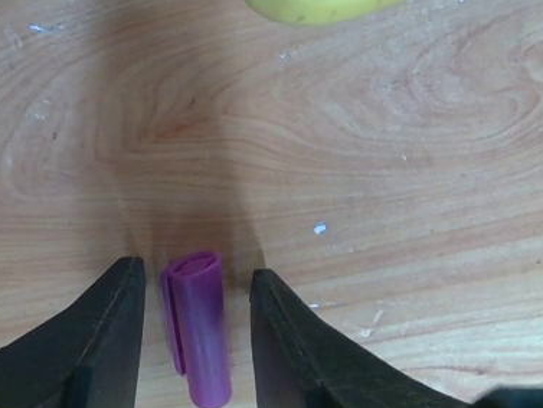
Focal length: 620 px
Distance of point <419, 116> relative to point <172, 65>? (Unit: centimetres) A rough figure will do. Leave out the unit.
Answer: 5
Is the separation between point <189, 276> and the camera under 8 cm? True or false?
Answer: False
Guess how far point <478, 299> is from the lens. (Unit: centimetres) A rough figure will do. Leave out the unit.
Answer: 16
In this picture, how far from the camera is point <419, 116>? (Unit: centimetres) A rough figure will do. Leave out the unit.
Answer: 14
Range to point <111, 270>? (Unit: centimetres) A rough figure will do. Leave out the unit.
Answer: 13
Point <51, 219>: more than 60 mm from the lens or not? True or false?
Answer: True
